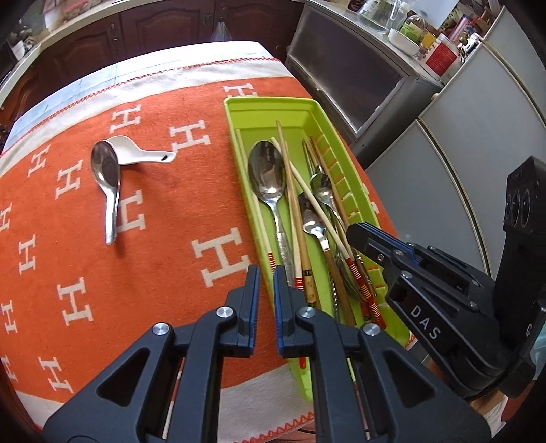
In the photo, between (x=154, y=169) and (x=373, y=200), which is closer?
(x=154, y=169)

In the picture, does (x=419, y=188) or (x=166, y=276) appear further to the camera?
(x=419, y=188)

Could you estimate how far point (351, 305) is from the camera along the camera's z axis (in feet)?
0.62

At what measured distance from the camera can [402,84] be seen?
0.41 m

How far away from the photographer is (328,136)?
229 mm

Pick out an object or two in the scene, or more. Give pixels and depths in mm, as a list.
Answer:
- big spoon (267, 174): 202 mm
- small spoon (320, 183): 211 mm
- metal spoon (106, 170): 177 mm
- green tray (269, 100): 221 mm
- white ceramic spoon (137, 154): 195 mm
- pale chopstick (320, 210): 203 mm

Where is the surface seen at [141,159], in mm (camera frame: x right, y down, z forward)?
(-133, -57, 187)

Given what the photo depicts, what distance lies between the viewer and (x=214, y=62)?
0.993 ft

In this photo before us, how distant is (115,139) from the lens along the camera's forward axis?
19.7cm

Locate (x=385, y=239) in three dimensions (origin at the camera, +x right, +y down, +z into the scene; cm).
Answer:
(8.3, 1.7, 13.2)

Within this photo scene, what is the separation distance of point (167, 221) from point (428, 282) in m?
0.21

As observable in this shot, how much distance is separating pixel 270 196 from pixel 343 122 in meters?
0.63

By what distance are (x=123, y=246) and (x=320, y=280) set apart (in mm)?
198

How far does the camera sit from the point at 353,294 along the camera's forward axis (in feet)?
0.62

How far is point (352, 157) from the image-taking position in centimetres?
27.8

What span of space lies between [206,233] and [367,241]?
0.14 meters

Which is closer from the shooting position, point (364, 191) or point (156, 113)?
point (364, 191)

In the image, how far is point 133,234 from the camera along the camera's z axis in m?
0.17
